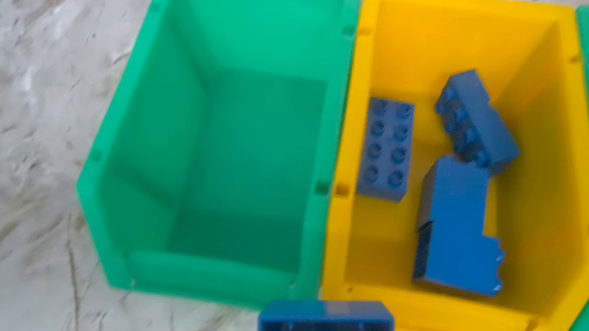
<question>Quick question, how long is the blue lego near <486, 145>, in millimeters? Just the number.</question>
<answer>67</answer>
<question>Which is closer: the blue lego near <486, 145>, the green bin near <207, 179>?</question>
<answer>blue lego</answer>
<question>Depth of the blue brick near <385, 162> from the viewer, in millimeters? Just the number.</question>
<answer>221</answer>
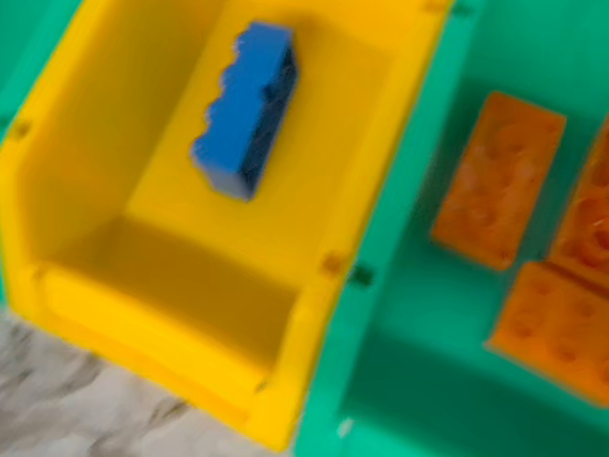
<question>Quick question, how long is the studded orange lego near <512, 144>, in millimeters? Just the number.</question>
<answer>66</answer>
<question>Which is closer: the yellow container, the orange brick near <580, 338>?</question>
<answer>orange brick</answer>
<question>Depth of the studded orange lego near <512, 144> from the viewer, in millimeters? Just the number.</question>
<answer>248</answer>
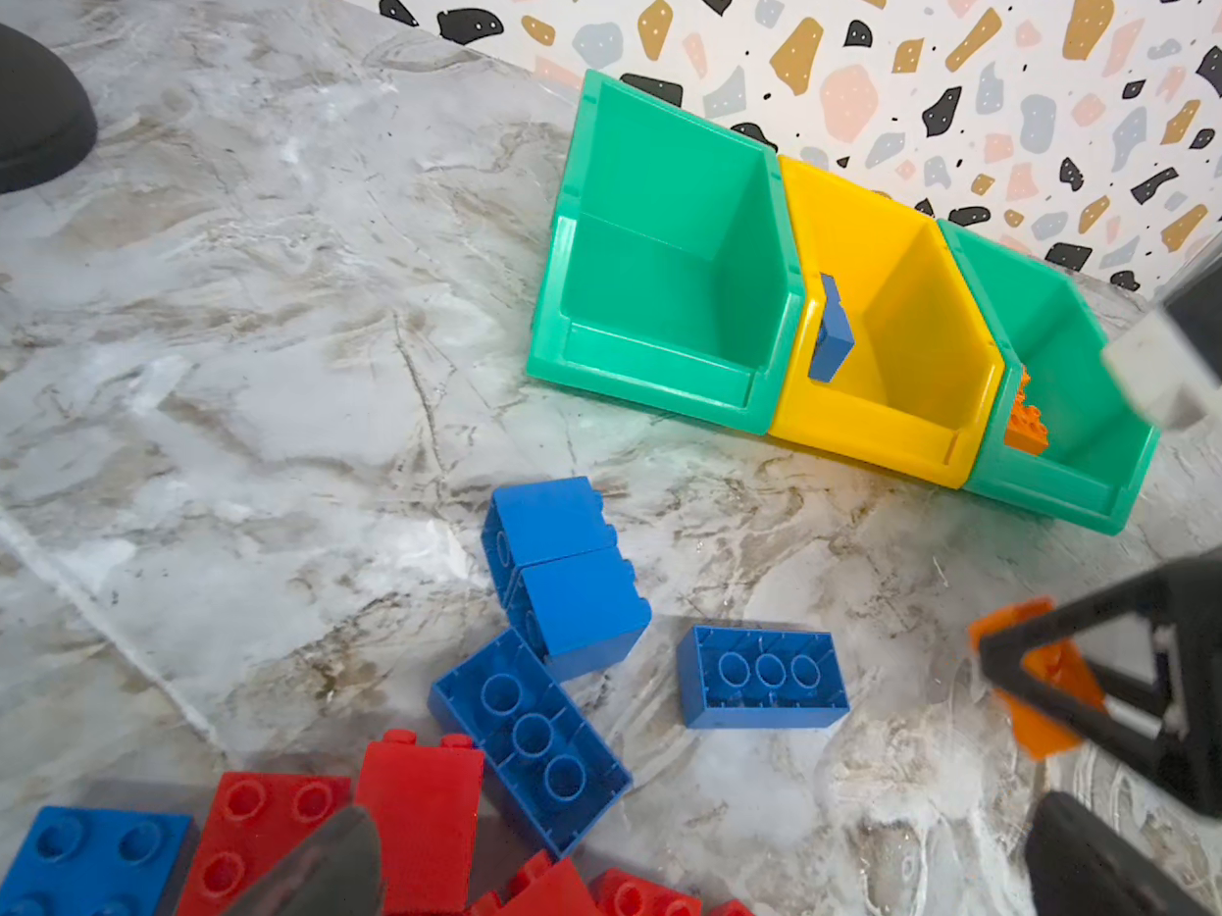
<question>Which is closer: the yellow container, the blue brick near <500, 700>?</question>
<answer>blue brick</answer>
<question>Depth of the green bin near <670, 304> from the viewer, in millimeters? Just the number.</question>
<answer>398</answer>
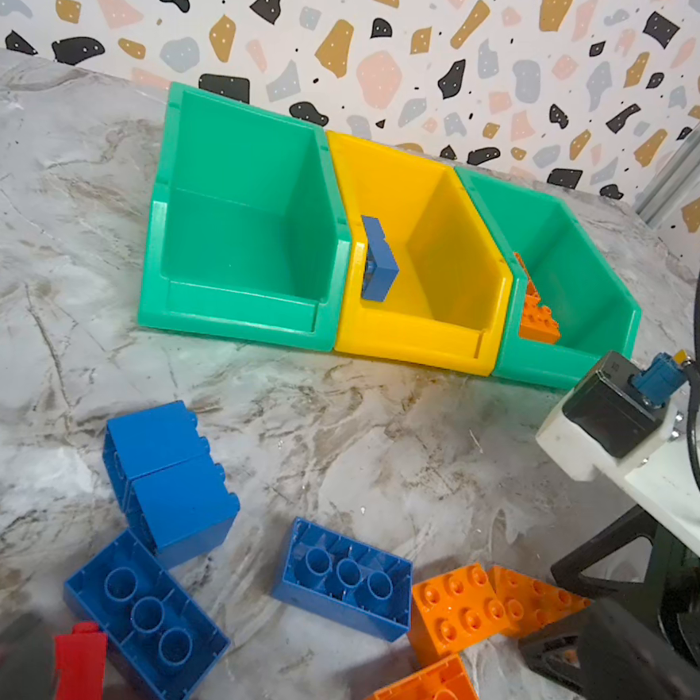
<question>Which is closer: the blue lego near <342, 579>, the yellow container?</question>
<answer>blue lego</answer>
